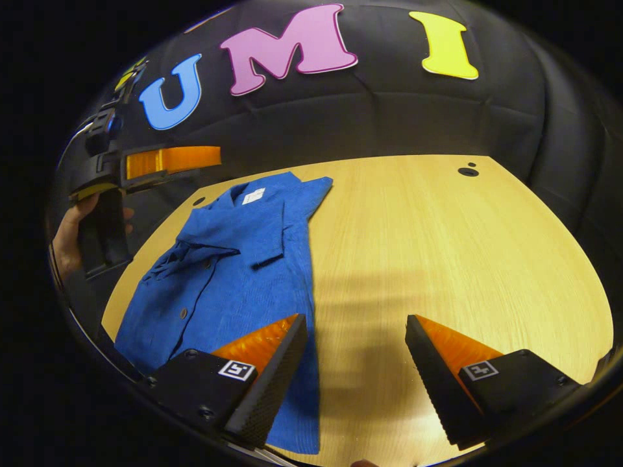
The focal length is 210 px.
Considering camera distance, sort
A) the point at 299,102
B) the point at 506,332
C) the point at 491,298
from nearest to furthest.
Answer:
the point at 506,332 < the point at 491,298 < the point at 299,102

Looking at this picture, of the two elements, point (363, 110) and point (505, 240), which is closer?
point (505, 240)

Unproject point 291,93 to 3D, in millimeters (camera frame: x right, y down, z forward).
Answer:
(-74, -421, 435)

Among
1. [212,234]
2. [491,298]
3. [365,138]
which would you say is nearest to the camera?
[491,298]

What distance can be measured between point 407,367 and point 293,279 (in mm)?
186

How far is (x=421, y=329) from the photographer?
105mm

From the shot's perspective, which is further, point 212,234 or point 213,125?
point 213,125

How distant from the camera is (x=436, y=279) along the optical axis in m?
0.22

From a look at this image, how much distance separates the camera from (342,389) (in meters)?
0.15

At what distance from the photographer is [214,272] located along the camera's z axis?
0.33 metres

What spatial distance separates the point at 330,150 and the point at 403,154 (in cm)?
22.0

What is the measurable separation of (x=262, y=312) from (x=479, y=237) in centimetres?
33.6

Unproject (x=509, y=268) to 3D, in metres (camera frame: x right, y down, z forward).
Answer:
(0.263, 0.054, 0.181)

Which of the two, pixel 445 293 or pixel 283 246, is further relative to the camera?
pixel 283 246

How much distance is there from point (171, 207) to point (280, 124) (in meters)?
0.66

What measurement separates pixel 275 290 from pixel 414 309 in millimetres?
177

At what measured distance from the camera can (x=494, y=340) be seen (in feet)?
0.41

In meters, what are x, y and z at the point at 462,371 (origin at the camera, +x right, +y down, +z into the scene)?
(0.061, 0.068, 0.052)

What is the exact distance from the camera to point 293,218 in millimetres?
370

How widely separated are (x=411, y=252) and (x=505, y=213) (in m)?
0.22

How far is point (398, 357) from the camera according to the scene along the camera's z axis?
16.1cm

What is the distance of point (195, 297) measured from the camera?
296mm

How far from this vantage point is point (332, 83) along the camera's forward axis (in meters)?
0.40
